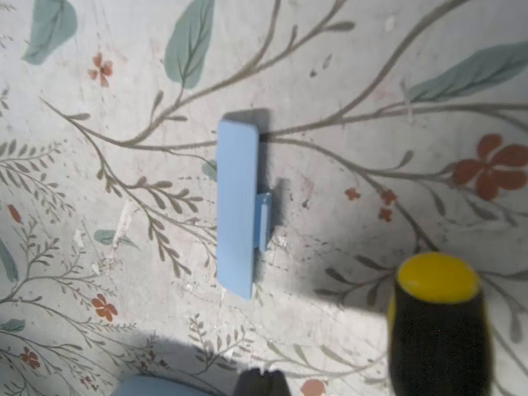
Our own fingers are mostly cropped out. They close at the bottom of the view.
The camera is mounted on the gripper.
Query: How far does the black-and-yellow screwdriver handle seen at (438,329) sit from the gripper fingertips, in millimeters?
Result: 49 mm
